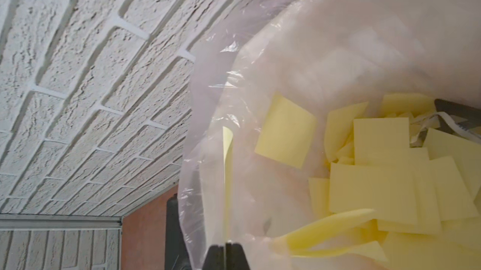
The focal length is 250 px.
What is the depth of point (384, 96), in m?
0.255
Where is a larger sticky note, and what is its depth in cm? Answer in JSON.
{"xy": [341, 117], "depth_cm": 27.0}
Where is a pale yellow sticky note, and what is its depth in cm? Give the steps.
Pixel: (288, 128)
Edge pixels: (277, 160), (297, 105)
Size in the image = √((297 − 277)² + (160 − 105)²) = 59 px
Actual size ≈ 4.9 cm
Depth = focal length × actual size ÷ size in the image = 250 × 4.9 ÷ 59 = 20.8 cm
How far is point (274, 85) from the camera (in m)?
0.213
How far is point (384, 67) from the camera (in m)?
0.219
